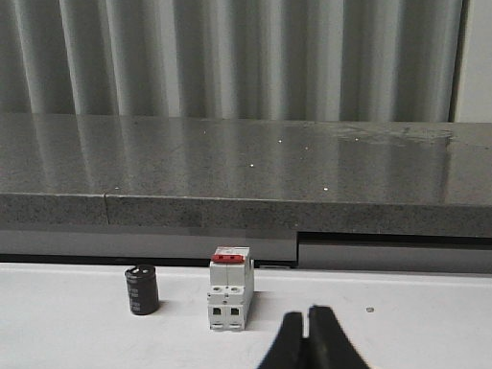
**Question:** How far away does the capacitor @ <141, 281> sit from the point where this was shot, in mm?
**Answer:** 482 mm

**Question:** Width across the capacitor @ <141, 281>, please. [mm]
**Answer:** 27 mm

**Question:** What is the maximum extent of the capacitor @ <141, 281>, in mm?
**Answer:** 50 mm

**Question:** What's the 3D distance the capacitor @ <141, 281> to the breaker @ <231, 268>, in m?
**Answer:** 0.097 m

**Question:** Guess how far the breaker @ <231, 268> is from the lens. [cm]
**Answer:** 46.6 cm

